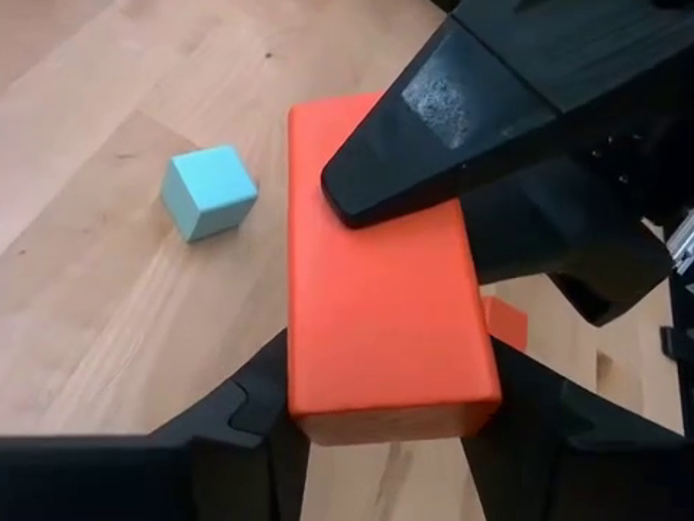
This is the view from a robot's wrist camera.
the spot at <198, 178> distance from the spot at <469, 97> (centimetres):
14.7
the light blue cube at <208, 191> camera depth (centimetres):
20.1
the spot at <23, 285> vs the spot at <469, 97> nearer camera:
spot at <469, 97>
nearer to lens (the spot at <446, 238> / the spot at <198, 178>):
spot at <446, 238>
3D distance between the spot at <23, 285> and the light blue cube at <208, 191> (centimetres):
8.1
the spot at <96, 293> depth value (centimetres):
18.9
